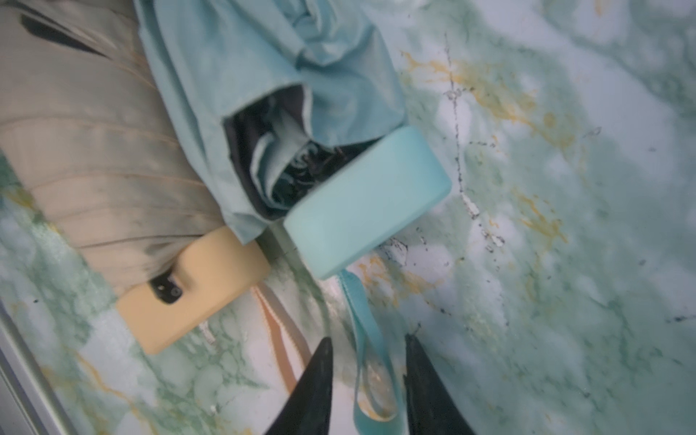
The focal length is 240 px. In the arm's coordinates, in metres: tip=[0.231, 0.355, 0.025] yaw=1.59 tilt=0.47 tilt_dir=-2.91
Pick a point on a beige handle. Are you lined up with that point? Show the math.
Beige handle: at (192, 286)
Where the gripper would land: (364, 341)
Gap right in the image ≈ -0.055 m
Gap up in the image ≈ 0.027 m
Image right, in the arm's axes = (cos(yaw), sin(yaw)) = (cos(1.59), sin(1.59)) = (-0.019, 1.000)
Image up, in the arm's axes = (-sin(yaw), cos(yaw)) = (-1.000, -0.019)
Move = gap right × image right + gap up × image up = -0.055 × (-0.019, 1.000) + 0.027 × (-1.000, -0.019) = (-0.026, -0.056) m
Goal = tip + move = (0.231, 0.355) + (-0.026, -0.056) = (0.205, 0.299) m
Length of the move = √((-0.026)² + (-0.056)²) = 0.062 m
Lined up (within 0.02 m)? 0.062 ≥ 0.02, so no
